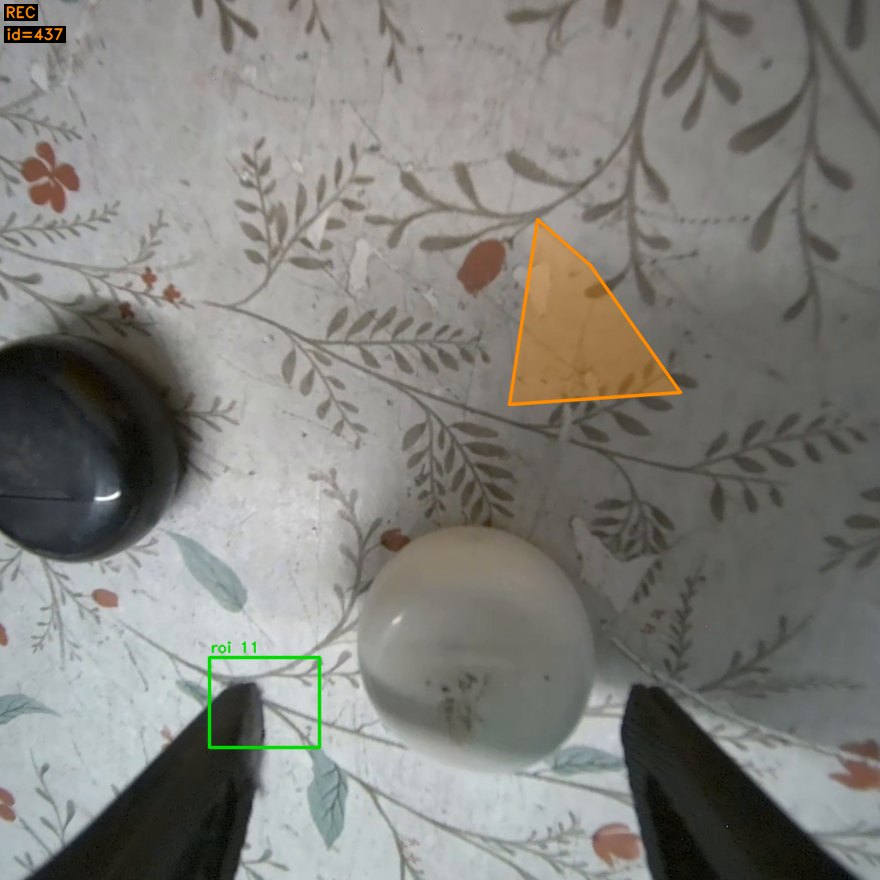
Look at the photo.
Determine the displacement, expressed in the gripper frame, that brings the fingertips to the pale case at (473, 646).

right by 0.5 cm, up by 1.0 cm and forward by 0.6 cm

